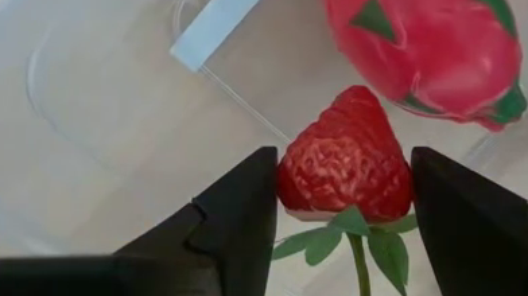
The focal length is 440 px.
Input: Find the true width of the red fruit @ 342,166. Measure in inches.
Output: around 1.1in
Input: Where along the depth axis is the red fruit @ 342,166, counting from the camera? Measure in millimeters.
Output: around 94mm
